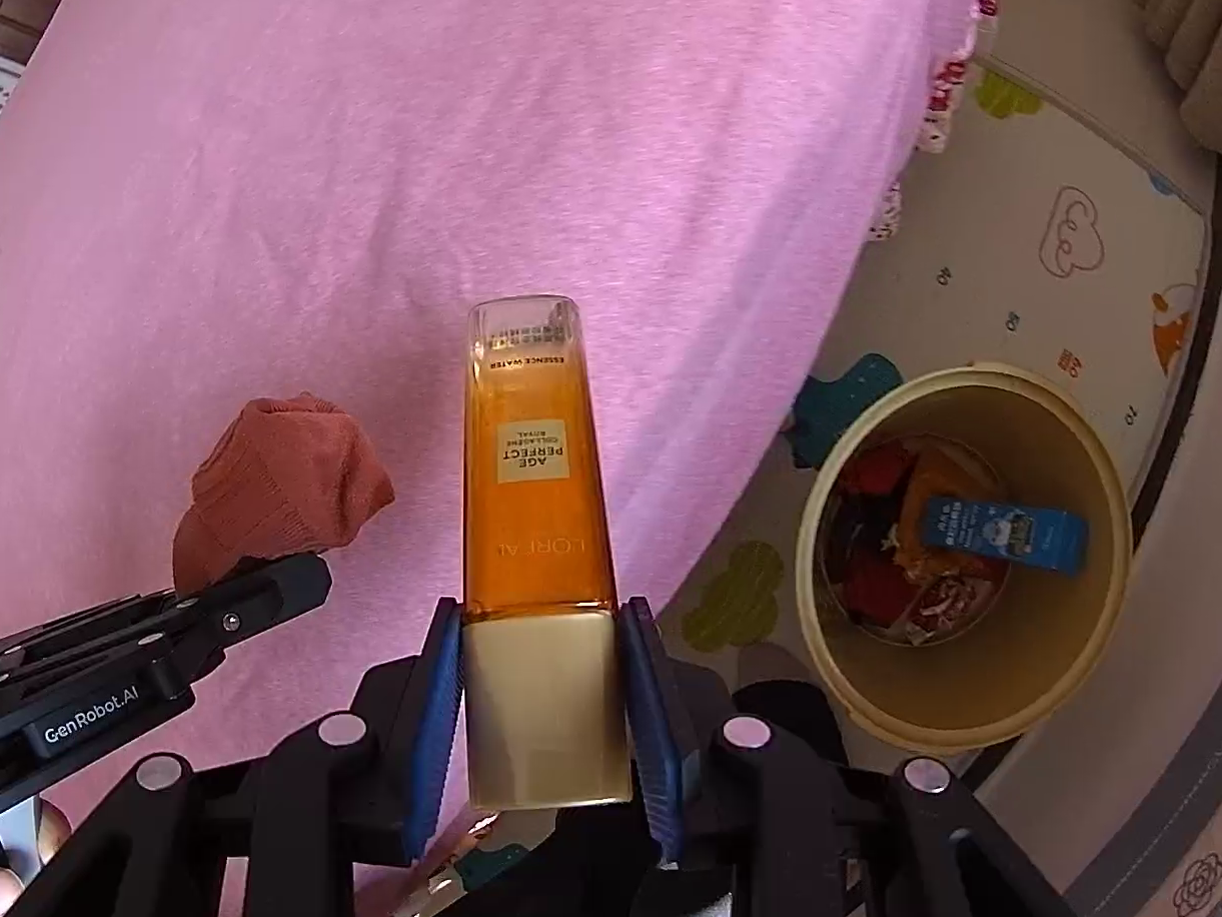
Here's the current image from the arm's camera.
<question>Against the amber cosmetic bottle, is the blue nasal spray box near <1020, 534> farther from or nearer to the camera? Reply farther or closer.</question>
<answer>Farther.</answer>
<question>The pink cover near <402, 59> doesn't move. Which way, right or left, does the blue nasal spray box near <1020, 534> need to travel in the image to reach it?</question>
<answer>Left.</answer>
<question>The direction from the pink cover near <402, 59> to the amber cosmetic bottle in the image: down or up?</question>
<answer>Down.</answer>
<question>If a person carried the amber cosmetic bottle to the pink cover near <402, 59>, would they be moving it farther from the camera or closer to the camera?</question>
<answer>Farther.</answer>
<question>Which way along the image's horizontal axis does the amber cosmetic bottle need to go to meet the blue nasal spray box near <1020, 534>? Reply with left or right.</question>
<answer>Right.</answer>
